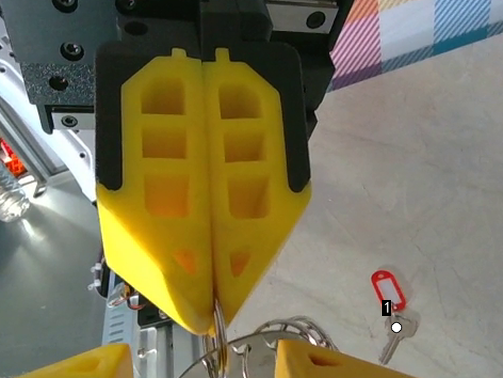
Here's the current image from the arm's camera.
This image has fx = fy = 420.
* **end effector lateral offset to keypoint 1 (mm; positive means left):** -183
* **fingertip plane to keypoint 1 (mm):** 230
